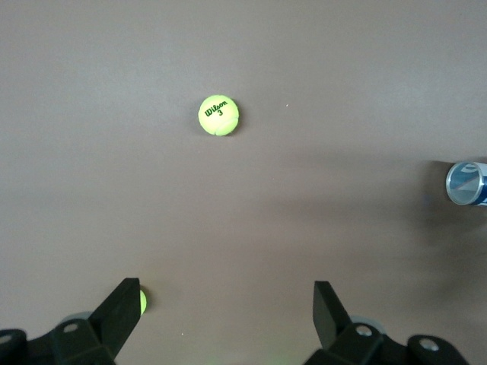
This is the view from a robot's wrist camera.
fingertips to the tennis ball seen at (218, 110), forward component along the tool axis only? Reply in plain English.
33.4 cm from the fingertips.
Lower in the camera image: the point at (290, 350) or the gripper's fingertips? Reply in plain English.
In the camera image, the point at (290, 350) appears lower than the gripper's fingertips.
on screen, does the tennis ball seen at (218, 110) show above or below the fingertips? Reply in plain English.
The tennis ball seen at (218, 110) appears above the fingertips in the shot.
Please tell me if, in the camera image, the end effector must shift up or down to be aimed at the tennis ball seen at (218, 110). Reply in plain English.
Shift up, then it points at the tennis ball seen at (218, 110).
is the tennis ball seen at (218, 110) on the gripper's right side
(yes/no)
no
